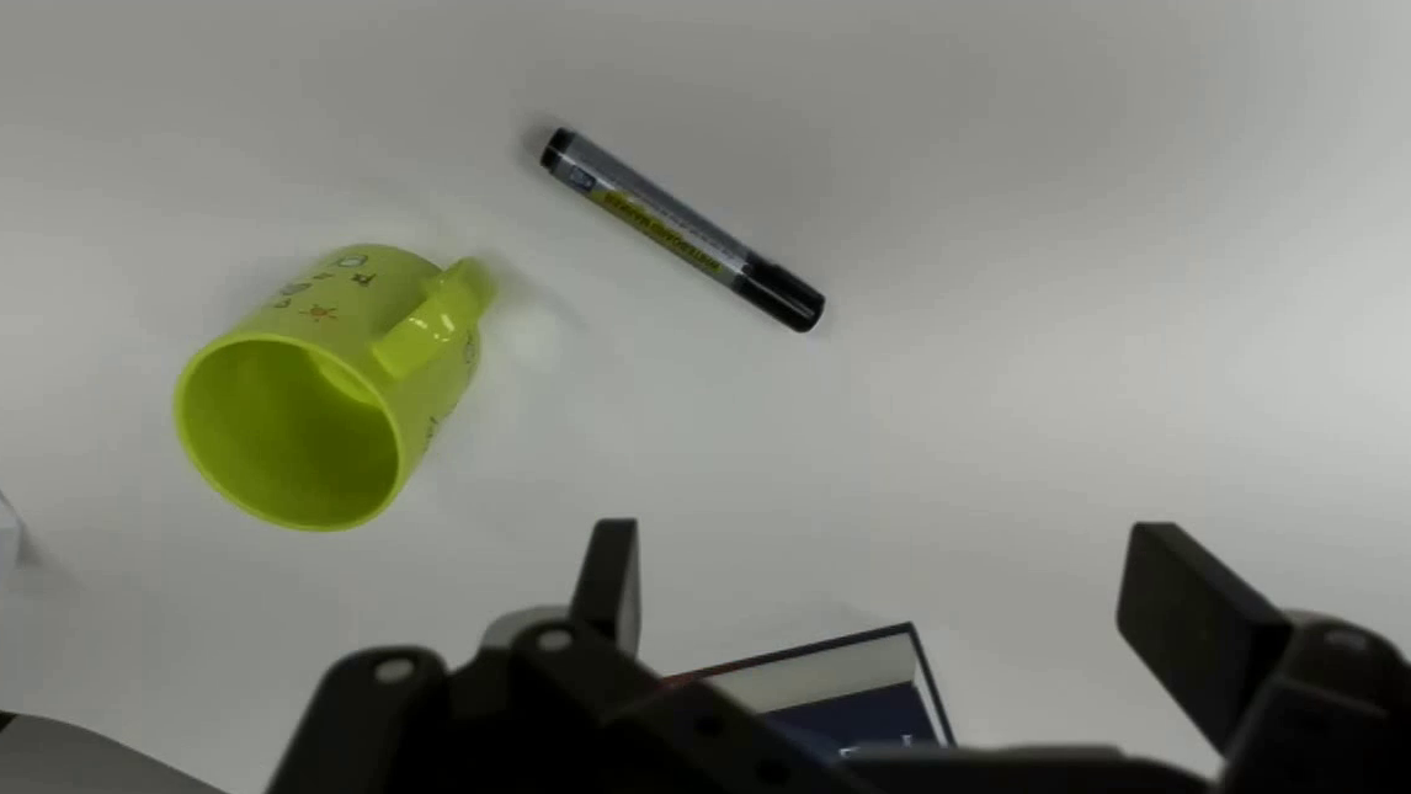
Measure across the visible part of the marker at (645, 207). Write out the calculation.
True size ≈ 12.8 cm
Edge pixels: (547, 142), (818, 321)
Apparent size = sqrt((818 - 547)^2 + (321 - 142)^2) = 325 px
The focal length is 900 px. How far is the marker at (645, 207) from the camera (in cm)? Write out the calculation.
Distance from the camera = focal length * true size / apparent size = 900 * 12.8 / 325 = 35.4 cm
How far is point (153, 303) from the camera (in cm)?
41.4
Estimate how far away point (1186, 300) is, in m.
0.38
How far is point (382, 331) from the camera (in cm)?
33.6
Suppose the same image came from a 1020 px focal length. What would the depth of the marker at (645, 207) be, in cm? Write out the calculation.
Distance from the camera = focal length * true size / apparent size = 1020 * 12.8 / 325 = 40.2 cm
